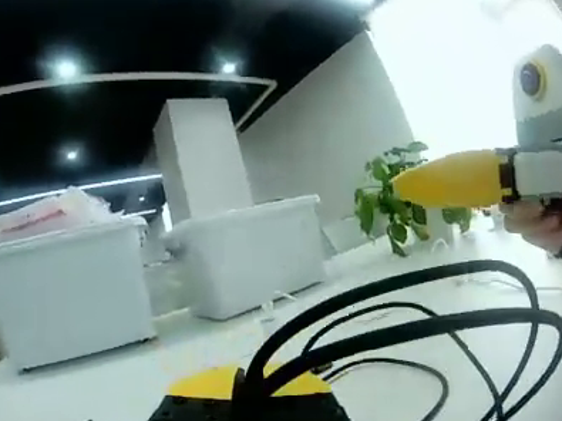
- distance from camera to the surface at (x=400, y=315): 39.4 cm.
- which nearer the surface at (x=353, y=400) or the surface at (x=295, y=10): The surface at (x=353, y=400).
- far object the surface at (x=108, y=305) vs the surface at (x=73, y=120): The surface at (x=73, y=120).
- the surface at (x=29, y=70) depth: 182.6 cm.
